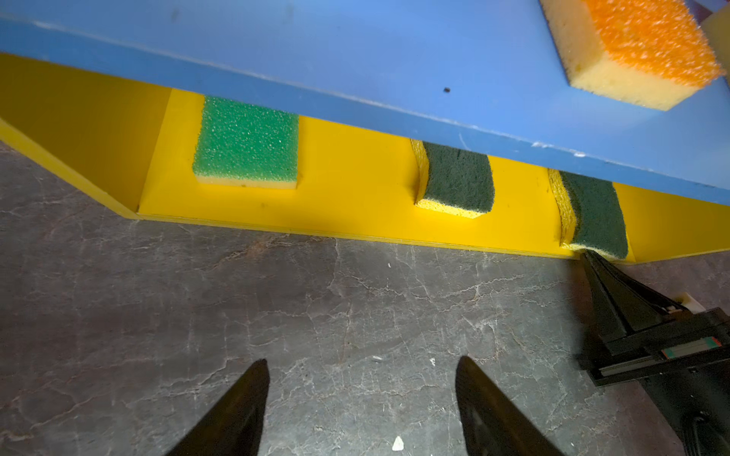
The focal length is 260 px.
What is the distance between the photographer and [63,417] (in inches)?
5.60

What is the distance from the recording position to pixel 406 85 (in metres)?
0.088

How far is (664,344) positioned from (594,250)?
0.291 ft

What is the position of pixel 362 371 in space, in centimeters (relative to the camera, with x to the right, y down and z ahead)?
(0.0, 10.2, 19.2)

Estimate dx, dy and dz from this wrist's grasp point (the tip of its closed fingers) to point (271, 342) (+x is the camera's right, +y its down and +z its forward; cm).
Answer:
(-6.4, 2.6, 8.6)

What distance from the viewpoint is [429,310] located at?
22.1 cm

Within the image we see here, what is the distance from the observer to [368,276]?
0.704 feet

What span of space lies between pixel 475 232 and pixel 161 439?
26.9 centimetres

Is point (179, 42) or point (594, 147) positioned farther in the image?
point (594, 147)

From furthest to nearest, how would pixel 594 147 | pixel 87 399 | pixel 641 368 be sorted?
pixel 641 368, pixel 87 399, pixel 594 147

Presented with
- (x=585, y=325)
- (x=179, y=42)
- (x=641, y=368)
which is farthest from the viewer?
(x=585, y=325)

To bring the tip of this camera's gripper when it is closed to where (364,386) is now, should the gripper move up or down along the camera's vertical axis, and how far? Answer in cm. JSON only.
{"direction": "down", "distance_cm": 6.1}

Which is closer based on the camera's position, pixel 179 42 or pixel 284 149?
pixel 179 42

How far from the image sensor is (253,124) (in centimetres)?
18.9

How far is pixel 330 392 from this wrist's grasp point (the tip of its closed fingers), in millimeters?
108

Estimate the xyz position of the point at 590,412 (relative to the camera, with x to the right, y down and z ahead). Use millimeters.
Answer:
(210, 162, 237)

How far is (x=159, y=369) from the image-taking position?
0.524 ft

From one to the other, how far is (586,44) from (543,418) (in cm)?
26.2

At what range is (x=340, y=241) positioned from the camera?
0.710 ft

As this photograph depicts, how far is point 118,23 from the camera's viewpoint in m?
0.066

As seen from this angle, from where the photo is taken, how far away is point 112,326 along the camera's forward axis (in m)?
0.159

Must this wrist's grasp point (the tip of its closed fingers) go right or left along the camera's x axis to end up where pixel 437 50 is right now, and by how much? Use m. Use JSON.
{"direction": "right", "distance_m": 0.029}

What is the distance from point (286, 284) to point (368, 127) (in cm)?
14.1

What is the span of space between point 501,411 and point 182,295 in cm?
19.1

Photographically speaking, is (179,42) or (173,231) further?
(173,231)

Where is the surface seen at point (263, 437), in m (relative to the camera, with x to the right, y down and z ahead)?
(-0.063, 0.127, 0.164)

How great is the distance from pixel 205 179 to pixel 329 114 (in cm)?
13.7
